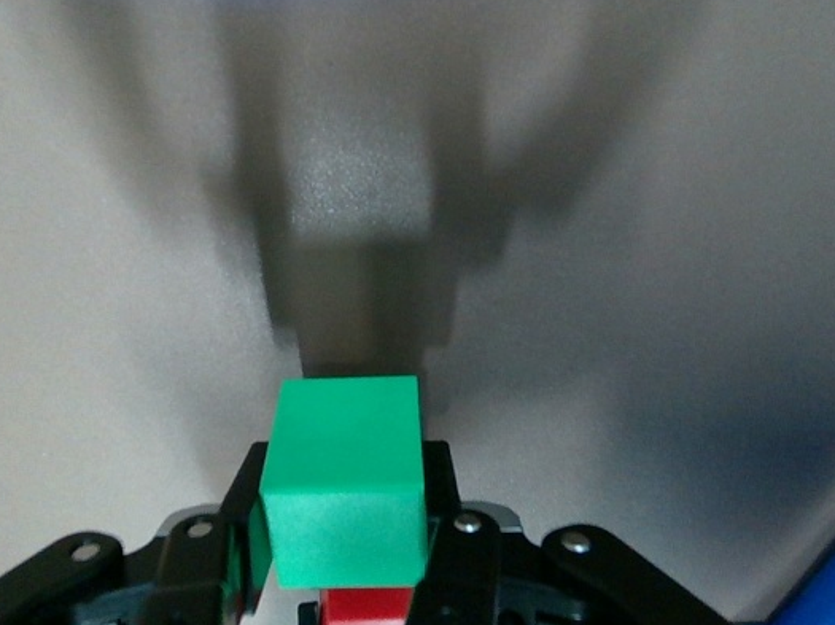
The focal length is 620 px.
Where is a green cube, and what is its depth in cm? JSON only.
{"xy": [342, 489], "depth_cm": 12.6}
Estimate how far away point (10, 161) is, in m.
0.15
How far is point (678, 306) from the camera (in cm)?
17.7
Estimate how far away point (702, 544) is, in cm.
24.8
